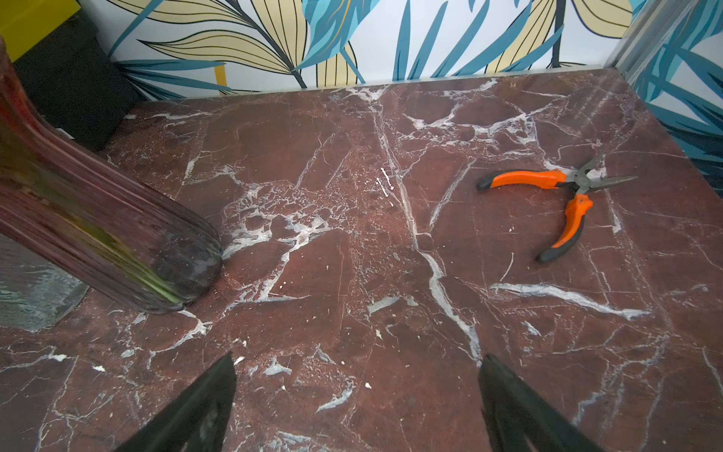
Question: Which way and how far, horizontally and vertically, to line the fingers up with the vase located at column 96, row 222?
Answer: The move is 18.5 centimetres left and 0.8 centimetres up.

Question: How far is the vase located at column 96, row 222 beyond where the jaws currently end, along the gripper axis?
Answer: 9.7 centimetres in the pointing direction.

